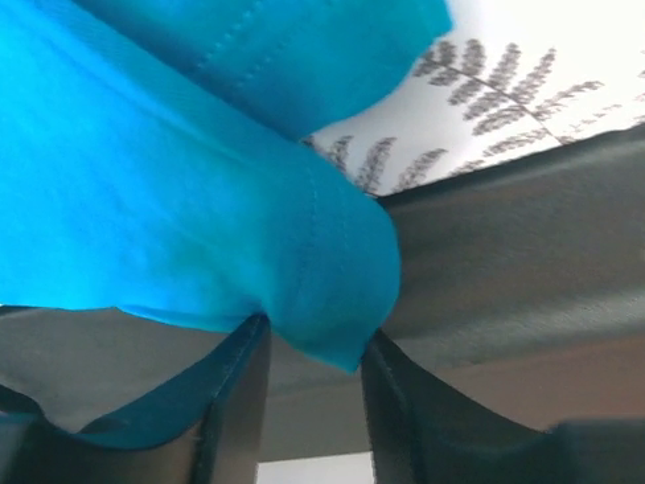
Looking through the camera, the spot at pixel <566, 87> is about 0.088 m away.
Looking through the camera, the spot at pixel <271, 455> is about 0.217 m away.
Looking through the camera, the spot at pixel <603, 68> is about 0.085 m away.
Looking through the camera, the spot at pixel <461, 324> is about 0.140 m away.
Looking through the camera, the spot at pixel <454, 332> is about 0.143 m away.
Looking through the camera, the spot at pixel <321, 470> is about 0.225 m away.
